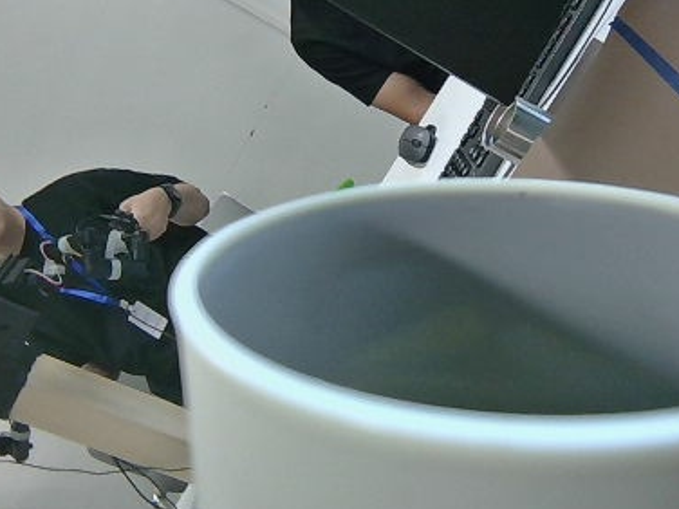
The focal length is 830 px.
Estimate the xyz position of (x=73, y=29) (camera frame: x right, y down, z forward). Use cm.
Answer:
(-79.9, -67.8, 254.6)

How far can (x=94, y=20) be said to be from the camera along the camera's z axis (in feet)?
8.315

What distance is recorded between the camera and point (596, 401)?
0.461 feet

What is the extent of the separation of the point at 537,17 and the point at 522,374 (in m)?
0.619

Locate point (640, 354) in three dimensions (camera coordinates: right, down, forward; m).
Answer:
(0.050, 0.017, 0.137)

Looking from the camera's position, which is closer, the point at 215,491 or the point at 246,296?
the point at 215,491

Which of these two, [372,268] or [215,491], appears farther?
[372,268]

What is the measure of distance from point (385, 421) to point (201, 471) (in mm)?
32

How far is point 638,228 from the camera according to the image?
133 mm

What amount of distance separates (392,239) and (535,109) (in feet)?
2.126

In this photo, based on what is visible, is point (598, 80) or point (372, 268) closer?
point (372, 268)

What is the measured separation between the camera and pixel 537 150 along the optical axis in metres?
0.701

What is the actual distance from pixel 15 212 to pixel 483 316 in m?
2.018

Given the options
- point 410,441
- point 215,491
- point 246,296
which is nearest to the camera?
point 410,441

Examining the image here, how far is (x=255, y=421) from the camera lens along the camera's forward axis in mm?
87

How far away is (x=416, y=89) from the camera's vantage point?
1.632 metres

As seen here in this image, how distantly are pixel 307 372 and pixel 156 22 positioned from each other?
101.22 inches

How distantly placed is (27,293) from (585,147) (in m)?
1.194

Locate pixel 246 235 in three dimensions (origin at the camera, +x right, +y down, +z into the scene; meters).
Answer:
(-0.014, -0.003, 0.129)

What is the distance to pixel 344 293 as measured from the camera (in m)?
0.138

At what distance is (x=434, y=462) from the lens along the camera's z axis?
0.245 ft

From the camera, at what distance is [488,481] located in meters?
0.074

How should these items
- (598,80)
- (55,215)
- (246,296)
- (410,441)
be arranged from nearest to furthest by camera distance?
(410,441), (246,296), (598,80), (55,215)
